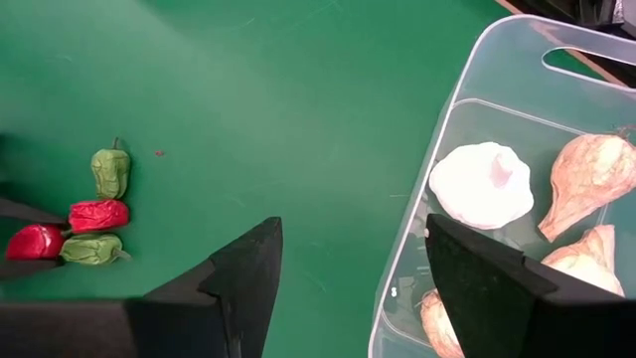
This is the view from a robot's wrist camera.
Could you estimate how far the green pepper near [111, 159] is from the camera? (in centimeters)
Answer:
About 23.3 cm.
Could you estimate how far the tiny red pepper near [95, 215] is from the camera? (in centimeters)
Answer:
About 22.5 cm.
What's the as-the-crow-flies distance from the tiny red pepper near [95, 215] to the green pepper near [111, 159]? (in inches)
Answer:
About 1.6 in.
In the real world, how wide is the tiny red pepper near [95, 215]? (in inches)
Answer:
About 0.8 in.
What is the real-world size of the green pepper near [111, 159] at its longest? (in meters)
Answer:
About 0.036 m.
